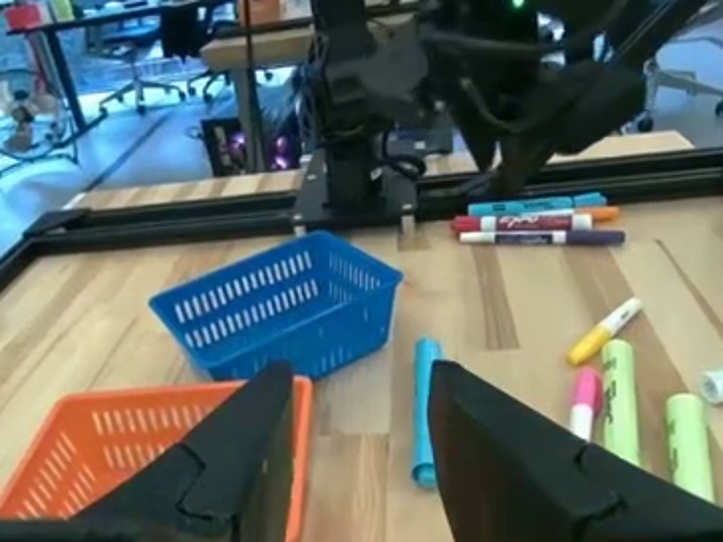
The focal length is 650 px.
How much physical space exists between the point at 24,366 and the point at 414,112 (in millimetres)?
370

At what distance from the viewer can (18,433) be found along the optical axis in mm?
428

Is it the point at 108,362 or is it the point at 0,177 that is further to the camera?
the point at 0,177

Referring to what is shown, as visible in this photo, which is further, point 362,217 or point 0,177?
point 0,177

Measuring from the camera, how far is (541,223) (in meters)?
0.58

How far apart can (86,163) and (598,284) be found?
3757mm

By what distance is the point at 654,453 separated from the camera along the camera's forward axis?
356 mm

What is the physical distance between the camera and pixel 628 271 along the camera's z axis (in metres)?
0.52

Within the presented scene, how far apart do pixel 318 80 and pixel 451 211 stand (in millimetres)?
180

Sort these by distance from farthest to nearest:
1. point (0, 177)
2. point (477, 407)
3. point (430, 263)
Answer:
point (0, 177), point (430, 263), point (477, 407)

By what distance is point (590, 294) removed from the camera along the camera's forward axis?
19.57 inches

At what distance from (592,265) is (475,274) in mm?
92

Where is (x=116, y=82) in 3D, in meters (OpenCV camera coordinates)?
(-1.810, -1.391, 4.614)

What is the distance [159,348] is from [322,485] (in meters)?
0.21

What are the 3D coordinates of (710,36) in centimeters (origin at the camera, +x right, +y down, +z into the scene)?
(201.7, -136.3, 392.7)

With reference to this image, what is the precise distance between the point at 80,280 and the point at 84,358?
147 mm

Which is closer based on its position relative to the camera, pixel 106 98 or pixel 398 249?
pixel 398 249

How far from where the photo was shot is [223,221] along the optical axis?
67.3cm

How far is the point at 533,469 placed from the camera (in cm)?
7.1

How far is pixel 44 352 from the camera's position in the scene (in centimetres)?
51.5

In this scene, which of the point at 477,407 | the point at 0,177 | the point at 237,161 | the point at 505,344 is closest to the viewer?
the point at 477,407

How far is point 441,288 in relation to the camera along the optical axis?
53.1 centimetres

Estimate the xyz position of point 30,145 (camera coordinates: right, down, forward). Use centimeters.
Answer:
(-219.0, -83.0, 408.6)
